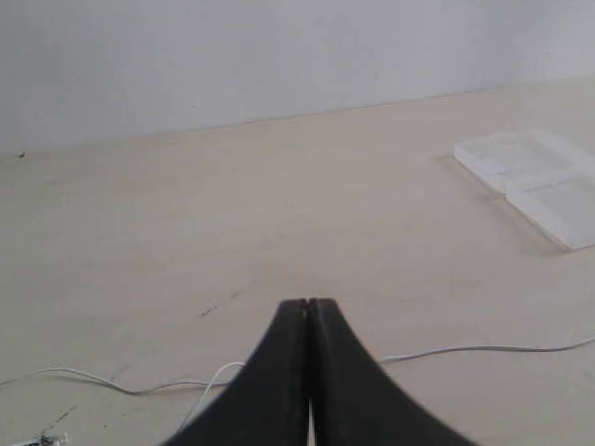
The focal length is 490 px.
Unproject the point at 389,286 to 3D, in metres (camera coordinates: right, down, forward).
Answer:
(0.074, 0.051, 0.392)

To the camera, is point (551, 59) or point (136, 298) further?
point (551, 59)

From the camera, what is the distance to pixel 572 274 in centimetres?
38.7

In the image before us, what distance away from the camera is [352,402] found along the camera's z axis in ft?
0.242

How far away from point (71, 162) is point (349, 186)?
35.9 centimetres

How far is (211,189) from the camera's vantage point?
21.32 inches

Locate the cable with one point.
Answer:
(502,348)

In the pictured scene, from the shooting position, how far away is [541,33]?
0.679 m

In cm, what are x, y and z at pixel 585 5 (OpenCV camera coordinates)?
(39.9, -30.2, 66.6)

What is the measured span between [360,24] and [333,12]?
0.041m

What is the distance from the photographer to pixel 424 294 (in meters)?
0.382

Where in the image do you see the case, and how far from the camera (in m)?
(546, 183), 0.493 m

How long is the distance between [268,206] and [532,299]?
0.843 feet

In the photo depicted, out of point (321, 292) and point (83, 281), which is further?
point (83, 281)

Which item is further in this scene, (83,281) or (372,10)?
(372,10)

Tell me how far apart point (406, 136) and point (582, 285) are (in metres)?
0.290

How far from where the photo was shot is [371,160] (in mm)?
565

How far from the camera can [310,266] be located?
0.420 meters

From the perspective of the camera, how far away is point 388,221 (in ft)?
1.524
